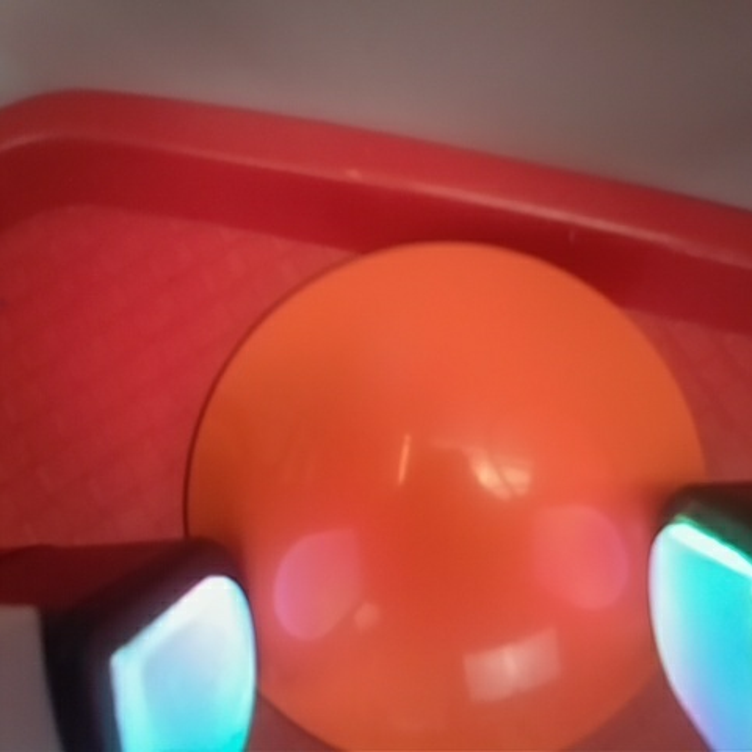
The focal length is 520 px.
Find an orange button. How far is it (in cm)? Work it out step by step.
Position in the image: (444, 455)
Opposite edges: (188, 496), (661, 496)
Span in the image = 661 − 188 = 473 px
Physical span ≈ 6.4 cm
Depth = focal length × physical span / span in the image = 520 × 6.4 / 473 = 7.0 cm
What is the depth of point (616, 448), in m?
0.07
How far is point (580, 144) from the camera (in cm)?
10.1
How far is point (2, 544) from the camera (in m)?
0.09
